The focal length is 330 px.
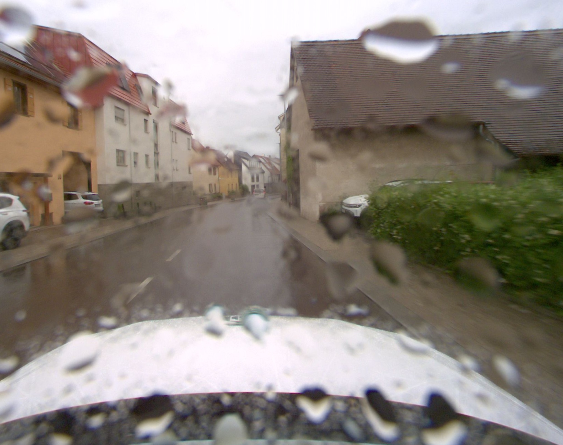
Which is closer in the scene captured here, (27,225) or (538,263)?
(538,263)

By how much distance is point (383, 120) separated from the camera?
47.5 feet

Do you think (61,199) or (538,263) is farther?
(61,199)

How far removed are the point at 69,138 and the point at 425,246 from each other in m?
17.7

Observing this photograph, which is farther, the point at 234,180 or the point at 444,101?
the point at 234,180

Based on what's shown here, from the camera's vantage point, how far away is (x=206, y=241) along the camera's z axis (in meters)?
10.3

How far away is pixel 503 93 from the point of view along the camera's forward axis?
626 inches

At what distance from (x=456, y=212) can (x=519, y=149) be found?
10211 mm

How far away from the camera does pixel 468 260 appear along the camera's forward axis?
16.8 ft

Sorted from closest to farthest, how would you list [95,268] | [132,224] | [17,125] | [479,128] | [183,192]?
1. [17,125]
2. [479,128]
3. [132,224]
4. [95,268]
5. [183,192]

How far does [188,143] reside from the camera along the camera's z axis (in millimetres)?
37879

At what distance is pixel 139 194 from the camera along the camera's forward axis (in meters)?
24.4

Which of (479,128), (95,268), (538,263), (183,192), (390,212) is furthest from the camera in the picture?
(183,192)

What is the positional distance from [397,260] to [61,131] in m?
16.8

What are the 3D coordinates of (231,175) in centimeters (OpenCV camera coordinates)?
(-1024, -920, 6553)

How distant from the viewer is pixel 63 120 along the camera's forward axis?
51.0 feet

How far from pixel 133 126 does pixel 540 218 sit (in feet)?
80.0

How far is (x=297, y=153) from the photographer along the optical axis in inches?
775

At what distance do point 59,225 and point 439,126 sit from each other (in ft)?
59.0

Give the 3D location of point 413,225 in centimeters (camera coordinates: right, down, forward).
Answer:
(236, 2, 659)

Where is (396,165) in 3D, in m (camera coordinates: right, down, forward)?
(4.85, -2.50, 15.17)

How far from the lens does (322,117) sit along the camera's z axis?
1443 centimetres

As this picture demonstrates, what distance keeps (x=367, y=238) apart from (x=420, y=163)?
6922 millimetres
